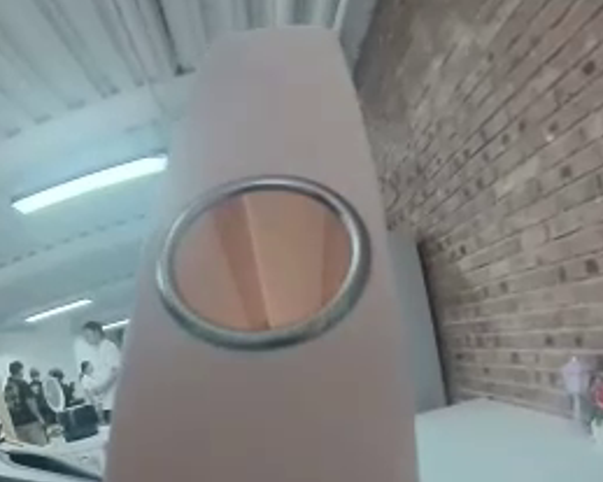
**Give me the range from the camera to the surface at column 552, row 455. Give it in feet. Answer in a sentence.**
From where the picture was taken, the surface at column 552, row 455 is about 1.9 feet away.

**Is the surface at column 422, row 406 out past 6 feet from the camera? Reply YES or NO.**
NO

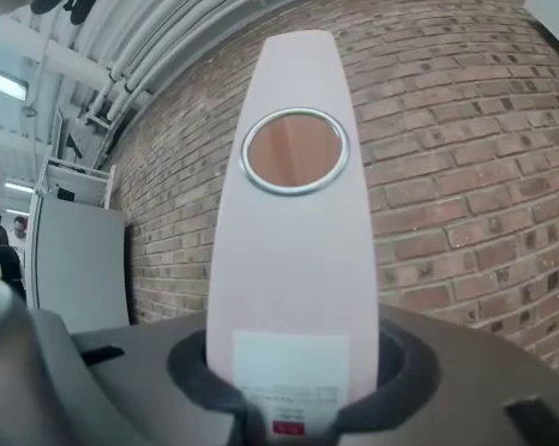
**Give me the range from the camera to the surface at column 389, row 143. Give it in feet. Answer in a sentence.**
From where the picture was taken, the surface at column 389, row 143 is about 1.2 feet away.

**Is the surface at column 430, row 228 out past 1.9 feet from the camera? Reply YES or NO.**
NO

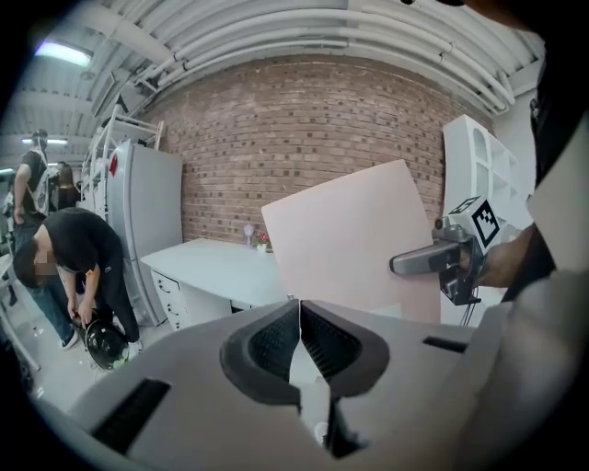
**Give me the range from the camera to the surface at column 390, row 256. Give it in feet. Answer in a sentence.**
From where the picture was taken, the surface at column 390, row 256 is about 0.6 feet away.

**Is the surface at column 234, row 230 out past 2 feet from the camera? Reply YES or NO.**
YES

